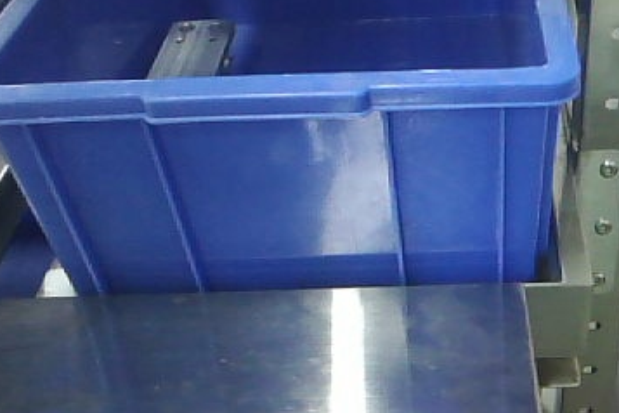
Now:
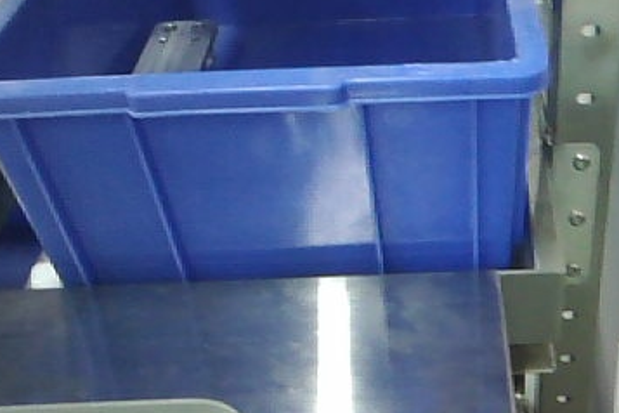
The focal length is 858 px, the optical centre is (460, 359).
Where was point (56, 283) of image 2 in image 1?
[69, 292]
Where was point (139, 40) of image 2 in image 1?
[155, 41]
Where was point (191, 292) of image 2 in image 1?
[207, 303]
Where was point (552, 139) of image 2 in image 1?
[578, 145]
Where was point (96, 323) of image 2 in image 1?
[109, 335]
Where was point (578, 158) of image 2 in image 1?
[605, 165]
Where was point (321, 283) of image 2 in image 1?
[340, 295]
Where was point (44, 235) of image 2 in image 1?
[57, 242]
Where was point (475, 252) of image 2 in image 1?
[500, 264]
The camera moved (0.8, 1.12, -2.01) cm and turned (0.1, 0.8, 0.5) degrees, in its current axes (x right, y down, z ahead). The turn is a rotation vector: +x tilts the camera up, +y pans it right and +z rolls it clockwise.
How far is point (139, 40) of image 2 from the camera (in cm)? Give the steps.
In image 1: (155, 41)
Lens distortion: small
With the camera's turn undone = (155, 41) rotated by (-0.1, -0.8, -0.5) degrees = (139, 44)
Disparity in y = 44 - 40 = 4 px, too small to triangulate
Depth ≈ 77.2 cm
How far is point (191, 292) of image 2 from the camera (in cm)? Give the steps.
In image 1: (207, 303)
Lens distortion: small
With the camera's turn undone = (207, 303) rotated by (-0.1, -0.8, -0.5) degrees = (193, 307)
Disparity in y = 307 - 292 = 15 px
Pixels from centre = 307 - 359 = -52 px
Depth = (focal length · move down - pixels from centre · move ahead) / disparity = (858 · 1.12 - (-52) · (-2.01)) / 15 = (960.96 - 104.52) / 15 = 856.44 / 15 = 57.1 cm
